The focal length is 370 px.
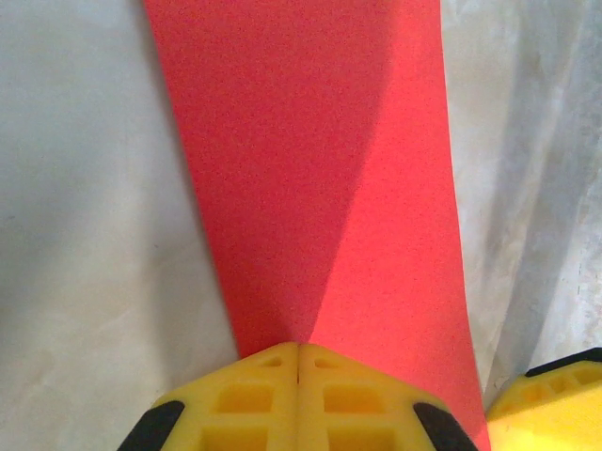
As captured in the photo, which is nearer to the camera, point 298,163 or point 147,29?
point 147,29

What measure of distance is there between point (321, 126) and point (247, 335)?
5.5 cm

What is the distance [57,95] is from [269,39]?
0.05m

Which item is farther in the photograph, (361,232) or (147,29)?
(361,232)

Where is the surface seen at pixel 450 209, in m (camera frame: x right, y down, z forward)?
(0.057, -0.007, 0.136)

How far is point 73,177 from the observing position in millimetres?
63

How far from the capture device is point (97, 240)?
6.6 cm

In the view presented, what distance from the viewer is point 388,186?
11.4cm

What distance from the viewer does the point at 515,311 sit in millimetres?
182

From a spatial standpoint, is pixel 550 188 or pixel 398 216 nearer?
pixel 398 216

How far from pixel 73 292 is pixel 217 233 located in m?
0.03

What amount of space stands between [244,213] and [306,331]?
0.04 metres

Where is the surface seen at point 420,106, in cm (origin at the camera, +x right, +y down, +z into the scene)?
(4.1, -4.0, 12.0)

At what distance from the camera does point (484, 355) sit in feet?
0.54

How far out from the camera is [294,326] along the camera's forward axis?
0.10 meters

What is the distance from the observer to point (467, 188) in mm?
144

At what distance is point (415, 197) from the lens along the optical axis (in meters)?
0.12

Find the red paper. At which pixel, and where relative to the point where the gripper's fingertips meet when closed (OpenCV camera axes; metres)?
[310, 169], offset (0.003, -0.049, 0.001)
